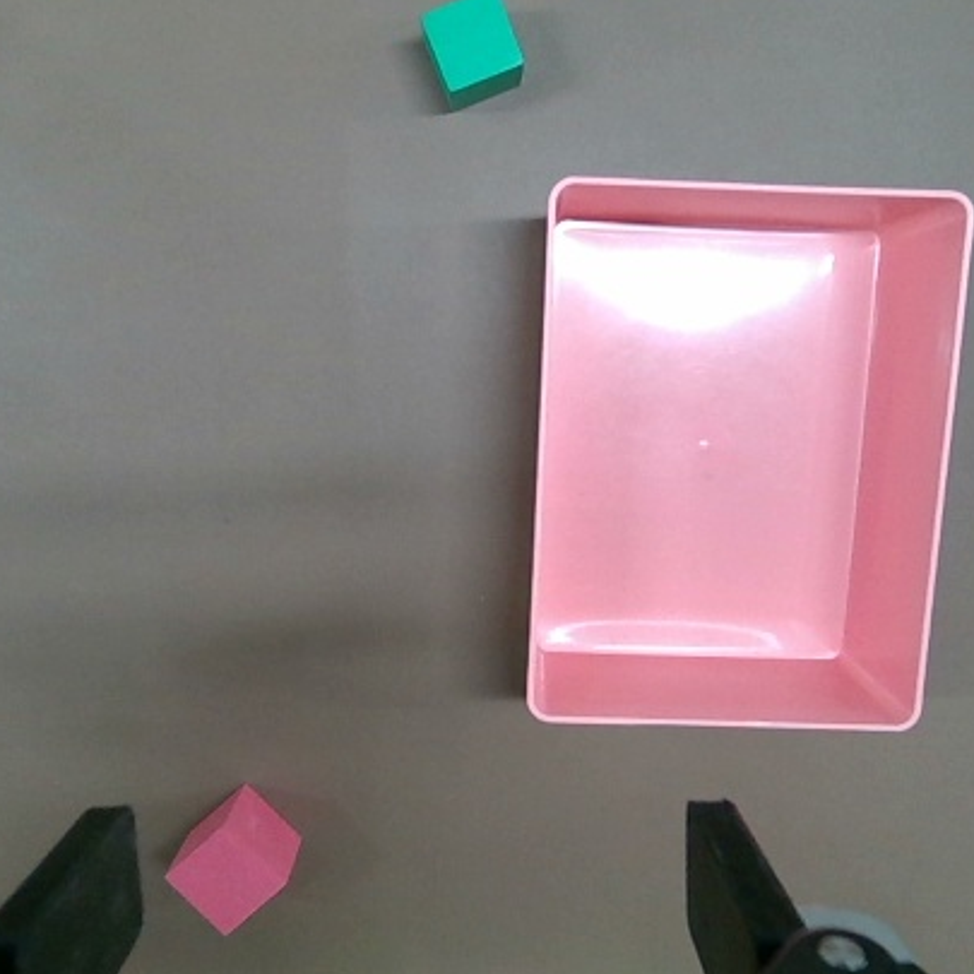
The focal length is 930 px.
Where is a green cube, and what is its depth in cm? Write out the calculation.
Position in the image: (472, 39)
Opposite edges: (435, 61), (512, 34)
Apparent size = sqrt((512 - 435)^2 + (61 - 34)^2) = 82 px
True size: about 4.9 cm
Distance = focal length * true size / apparent size = 930 * 4.9 / 82 = 55.6 cm
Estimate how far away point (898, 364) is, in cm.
60.0
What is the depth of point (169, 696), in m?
0.68
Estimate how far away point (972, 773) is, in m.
0.68
